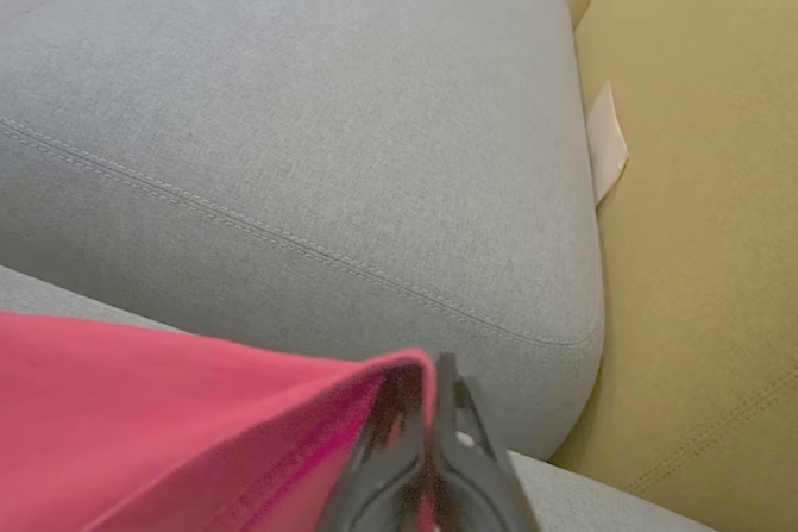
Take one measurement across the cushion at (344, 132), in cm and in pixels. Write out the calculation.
Actual size ≈ 51.8 cm
Endpoints: (24, 18), (593, 221)
Size in pixels = √((593 - 24)² + (221 - 18)²) = 604 px
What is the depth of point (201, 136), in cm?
42.1
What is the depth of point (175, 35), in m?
0.482
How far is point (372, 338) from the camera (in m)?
0.432
